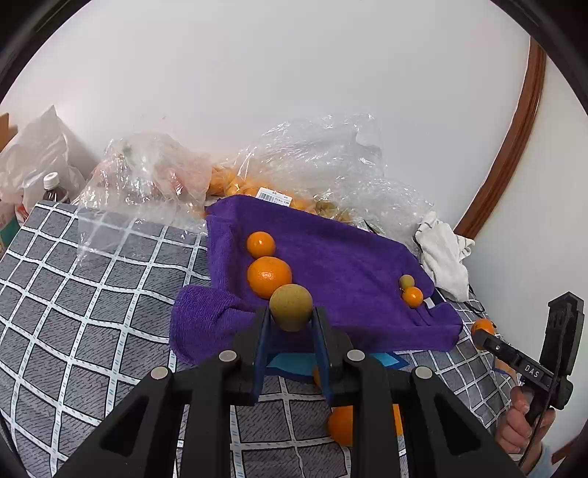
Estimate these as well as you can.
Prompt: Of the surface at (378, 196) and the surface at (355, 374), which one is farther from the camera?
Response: The surface at (378, 196).

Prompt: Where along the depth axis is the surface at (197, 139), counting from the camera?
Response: 359 mm.

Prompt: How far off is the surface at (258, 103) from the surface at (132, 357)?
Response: 412 mm.

